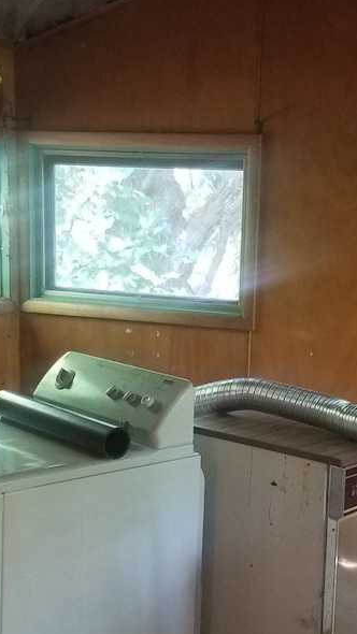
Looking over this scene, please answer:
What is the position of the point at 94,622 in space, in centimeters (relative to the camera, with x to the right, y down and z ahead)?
(-23, 81, 230)

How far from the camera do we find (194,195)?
3.71m

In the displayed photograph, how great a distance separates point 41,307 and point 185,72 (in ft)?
3.92

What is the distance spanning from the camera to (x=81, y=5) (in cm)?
372

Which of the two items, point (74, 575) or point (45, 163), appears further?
point (45, 163)

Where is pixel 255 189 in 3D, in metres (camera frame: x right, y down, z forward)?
(0.31, -0.50, 3.50)

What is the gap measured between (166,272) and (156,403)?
55.7 inches

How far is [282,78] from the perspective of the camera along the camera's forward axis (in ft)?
11.3

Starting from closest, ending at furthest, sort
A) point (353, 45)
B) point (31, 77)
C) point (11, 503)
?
point (11, 503) < point (353, 45) < point (31, 77)

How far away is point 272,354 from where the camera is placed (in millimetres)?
3521

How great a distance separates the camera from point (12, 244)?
13.1 feet

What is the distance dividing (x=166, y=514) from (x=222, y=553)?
0.31m

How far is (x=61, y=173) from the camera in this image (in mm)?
4026

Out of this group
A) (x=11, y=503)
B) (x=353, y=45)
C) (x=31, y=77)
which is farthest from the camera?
(x=31, y=77)

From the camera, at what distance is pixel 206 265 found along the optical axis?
3.69 metres

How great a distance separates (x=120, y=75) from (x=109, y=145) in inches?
11.5

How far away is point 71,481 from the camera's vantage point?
2.22 meters

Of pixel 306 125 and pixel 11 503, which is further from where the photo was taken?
pixel 306 125

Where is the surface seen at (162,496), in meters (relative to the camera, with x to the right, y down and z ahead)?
(-0.04, 0.50, 2.43)

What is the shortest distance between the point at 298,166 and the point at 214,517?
1.47m

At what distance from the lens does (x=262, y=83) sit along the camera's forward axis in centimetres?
349

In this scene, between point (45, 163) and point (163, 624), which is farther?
point (45, 163)

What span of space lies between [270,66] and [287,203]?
53cm
